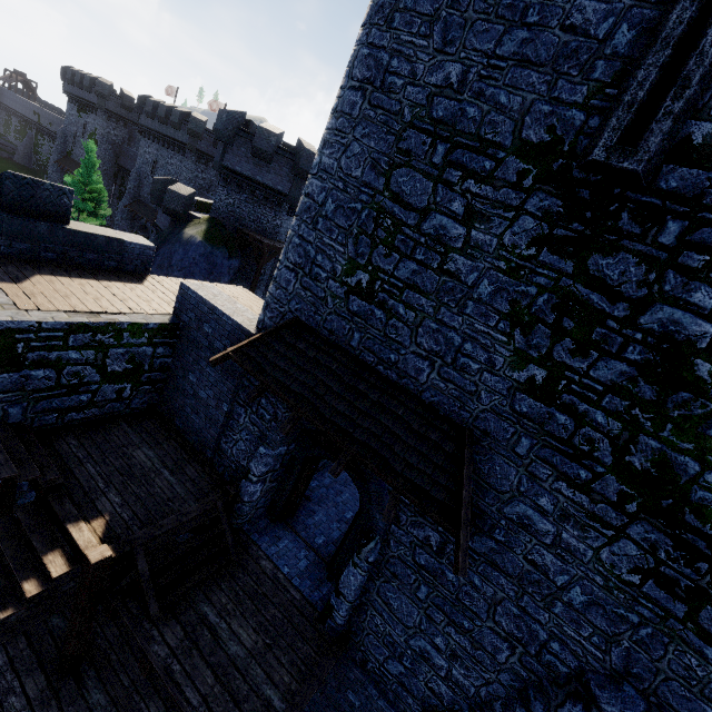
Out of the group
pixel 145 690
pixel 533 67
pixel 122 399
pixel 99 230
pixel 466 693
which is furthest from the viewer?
pixel 99 230

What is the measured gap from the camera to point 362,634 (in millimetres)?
7547

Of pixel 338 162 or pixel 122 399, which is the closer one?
pixel 338 162

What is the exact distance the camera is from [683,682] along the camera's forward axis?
489 cm

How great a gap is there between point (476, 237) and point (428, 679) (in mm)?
8225

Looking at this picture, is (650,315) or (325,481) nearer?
(650,315)

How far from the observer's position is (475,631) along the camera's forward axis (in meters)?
6.30

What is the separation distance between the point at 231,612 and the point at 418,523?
4288mm

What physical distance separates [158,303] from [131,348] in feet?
5.96

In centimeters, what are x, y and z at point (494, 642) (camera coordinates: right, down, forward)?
(239, 495, 615)

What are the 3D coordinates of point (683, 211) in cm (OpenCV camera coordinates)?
(419, -184, 455)

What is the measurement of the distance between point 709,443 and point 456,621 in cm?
496

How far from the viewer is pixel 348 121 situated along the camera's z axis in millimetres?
6852

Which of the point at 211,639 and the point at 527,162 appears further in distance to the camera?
the point at 211,639

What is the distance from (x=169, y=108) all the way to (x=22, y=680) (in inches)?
1842

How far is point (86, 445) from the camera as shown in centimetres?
837

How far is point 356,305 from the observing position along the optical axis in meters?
7.05

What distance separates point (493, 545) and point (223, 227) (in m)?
25.0

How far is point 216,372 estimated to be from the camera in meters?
9.12

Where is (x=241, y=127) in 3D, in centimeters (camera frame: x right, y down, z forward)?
(-742, -1487, 2316)

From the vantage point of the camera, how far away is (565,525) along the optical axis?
5.48m

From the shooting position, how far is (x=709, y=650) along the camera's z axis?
4.73 meters

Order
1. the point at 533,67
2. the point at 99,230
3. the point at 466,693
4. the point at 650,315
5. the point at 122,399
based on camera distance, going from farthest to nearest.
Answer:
1. the point at 99,230
2. the point at 122,399
3. the point at 466,693
4. the point at 533,67
5. the point at 650,315
